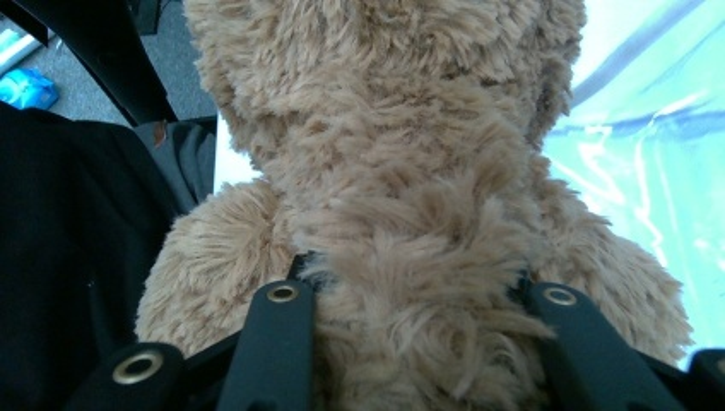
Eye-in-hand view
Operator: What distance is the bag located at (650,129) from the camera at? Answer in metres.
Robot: ~0.265 m
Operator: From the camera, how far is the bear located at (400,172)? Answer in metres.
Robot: ~0.079 m
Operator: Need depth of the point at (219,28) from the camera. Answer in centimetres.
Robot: ~9.2 cm
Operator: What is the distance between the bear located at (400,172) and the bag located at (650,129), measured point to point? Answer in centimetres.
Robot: ~27.7 cm
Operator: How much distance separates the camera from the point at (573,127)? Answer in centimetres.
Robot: ~27.0 cm
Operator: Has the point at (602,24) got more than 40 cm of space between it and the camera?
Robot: no
